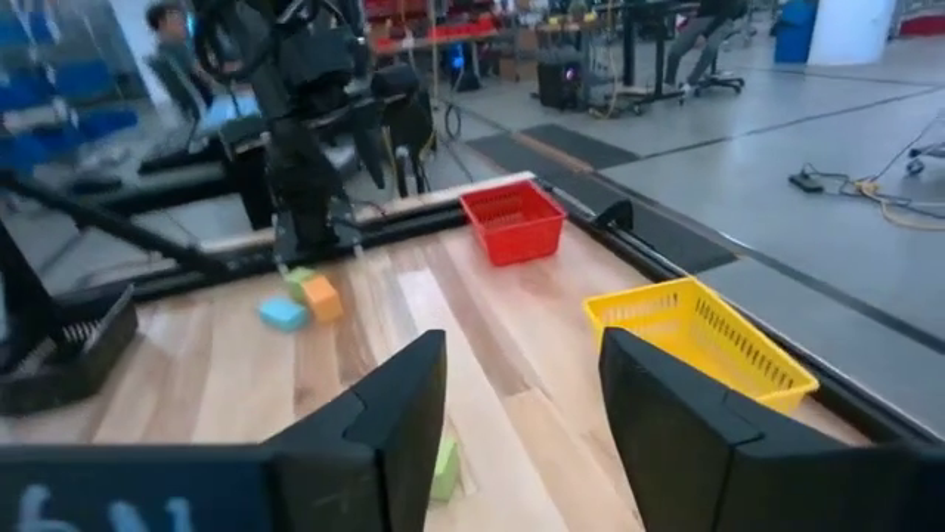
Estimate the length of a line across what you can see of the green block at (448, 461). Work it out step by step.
True size ≈ 4.1 cm
Edges: (442, 499), (452, 438)
Size in pixels = √((452 − 442)² + (499 − 438)²) = 62 px
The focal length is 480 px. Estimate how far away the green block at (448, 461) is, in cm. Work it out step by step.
Distance from the camera = focal length × true size / size in pixels = 480 × 4.1 / 62 = 31.7 cm
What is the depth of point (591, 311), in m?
0.433
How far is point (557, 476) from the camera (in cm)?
34.5
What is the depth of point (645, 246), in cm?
61.3
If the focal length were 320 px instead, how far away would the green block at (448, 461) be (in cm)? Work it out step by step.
Distance from the camera = focal length × true size / size in pixels = 320 × 4.1 / 62 = 21.2 cm
